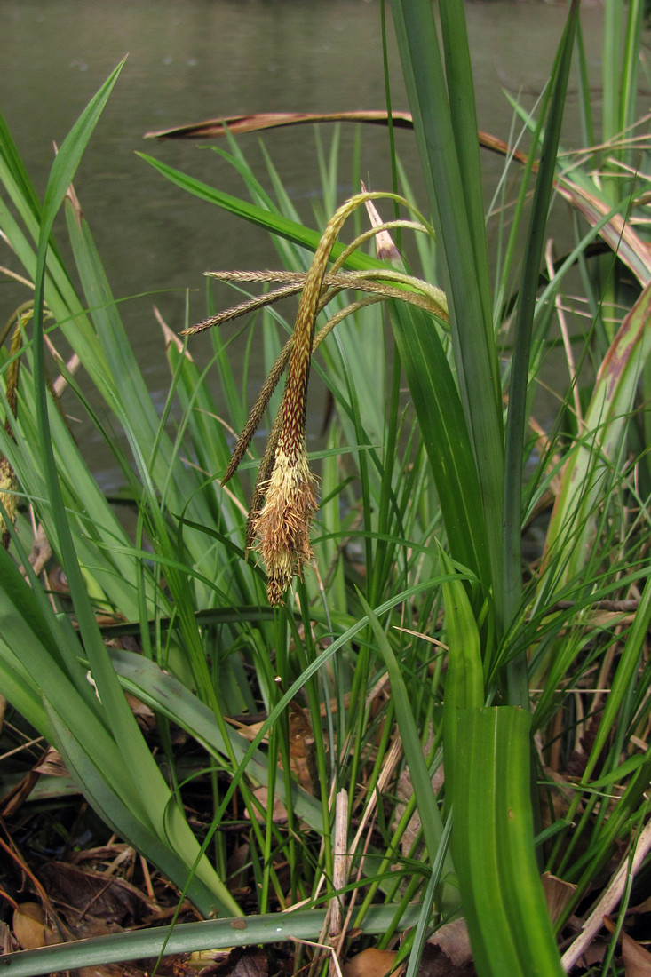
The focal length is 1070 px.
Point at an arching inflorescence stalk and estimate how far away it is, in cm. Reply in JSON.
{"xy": [288, 429], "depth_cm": 43.4}
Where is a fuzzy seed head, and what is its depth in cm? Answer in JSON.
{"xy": [287, 520], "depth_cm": 43.8}
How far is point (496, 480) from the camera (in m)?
0.511
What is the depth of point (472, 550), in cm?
54.0
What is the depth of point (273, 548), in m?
0.441
